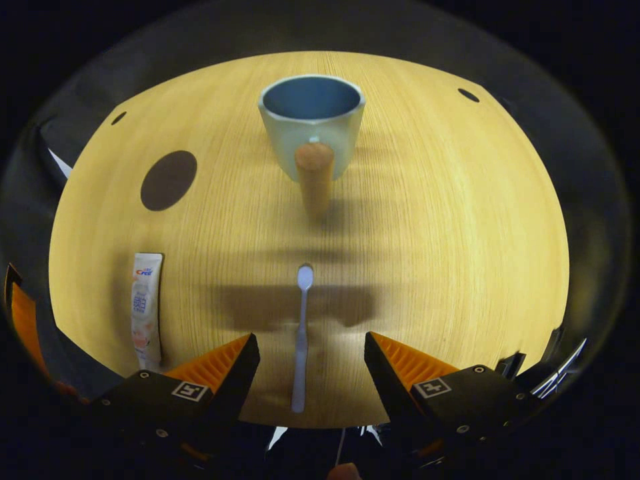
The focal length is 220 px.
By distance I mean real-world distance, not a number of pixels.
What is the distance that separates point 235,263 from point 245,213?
0.055 m

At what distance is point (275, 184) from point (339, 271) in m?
0.115

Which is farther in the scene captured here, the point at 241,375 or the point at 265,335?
the point at 265,335

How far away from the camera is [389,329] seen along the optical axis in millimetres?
177

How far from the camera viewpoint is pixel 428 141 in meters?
0.237

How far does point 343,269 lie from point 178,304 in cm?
17.1

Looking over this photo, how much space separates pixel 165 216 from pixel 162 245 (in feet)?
0.131

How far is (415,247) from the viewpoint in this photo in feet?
0.641

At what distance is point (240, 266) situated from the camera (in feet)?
0.627

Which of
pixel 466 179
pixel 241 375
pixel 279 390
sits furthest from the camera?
pixel 466 179

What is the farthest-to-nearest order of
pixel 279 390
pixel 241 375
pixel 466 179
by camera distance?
pixel 466 179
pixel 279 390
pixel 241 375

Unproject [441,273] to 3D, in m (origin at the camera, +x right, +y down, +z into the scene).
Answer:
(0.119, 0.033, 0.189)

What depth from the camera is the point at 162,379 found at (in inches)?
2.31

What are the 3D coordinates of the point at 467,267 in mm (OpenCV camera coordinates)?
(156, 27, 193)

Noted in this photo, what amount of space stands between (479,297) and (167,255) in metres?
0.344

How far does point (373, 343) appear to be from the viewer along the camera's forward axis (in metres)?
0.126

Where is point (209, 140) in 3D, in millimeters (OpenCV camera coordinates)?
(-141, -155, 238)

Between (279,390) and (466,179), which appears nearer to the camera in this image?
(279,390)

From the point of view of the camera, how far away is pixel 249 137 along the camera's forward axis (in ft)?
0.773

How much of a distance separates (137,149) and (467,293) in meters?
0.541

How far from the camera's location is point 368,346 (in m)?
0.133

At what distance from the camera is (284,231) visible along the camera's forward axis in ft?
0.652
